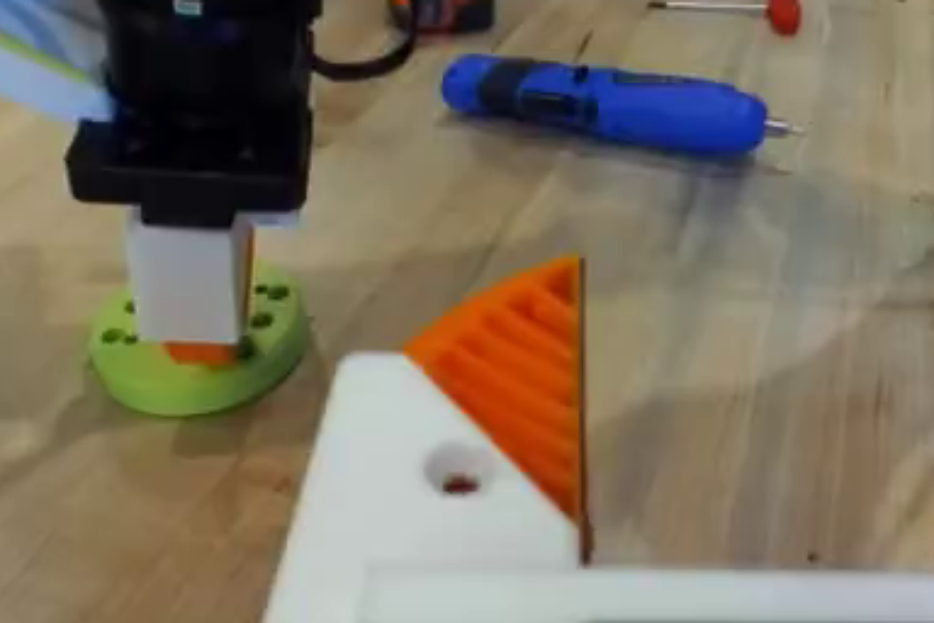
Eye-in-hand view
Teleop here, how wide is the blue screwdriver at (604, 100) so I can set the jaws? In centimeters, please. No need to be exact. 4 cm
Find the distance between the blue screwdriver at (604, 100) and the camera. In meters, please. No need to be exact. 0.54 m
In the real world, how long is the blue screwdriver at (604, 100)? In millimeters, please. 208 mm
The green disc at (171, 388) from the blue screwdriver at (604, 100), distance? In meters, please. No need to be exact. 0.30 m
